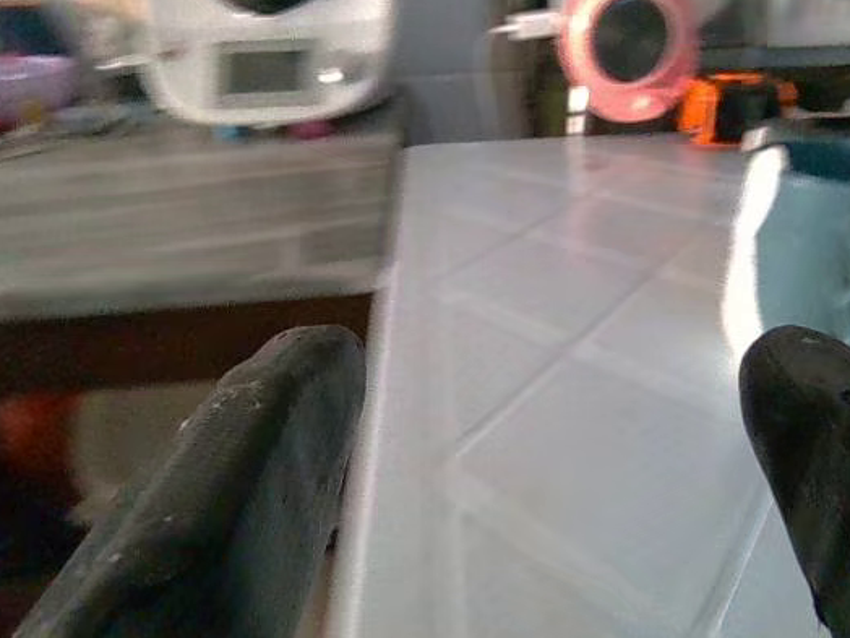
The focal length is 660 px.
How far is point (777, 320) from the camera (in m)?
0.263
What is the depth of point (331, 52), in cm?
73.4
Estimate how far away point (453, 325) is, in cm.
34.3
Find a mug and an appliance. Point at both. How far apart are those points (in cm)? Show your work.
Mug: pixel (847, 239), depth ≈ 23.6 cm
Appliance: pixel (273, 34), depth ≈ 73.9 cm
Offset in the image plane ≈ 49.2 cm
Depth offset = 73.9 - 23.6 = 50.3 cm
Straight-line distance = sqrt(offset in the image plane^2 + depth offset^2) = sqrt(49.2^2 + 50.3^2) = 70.4 cm
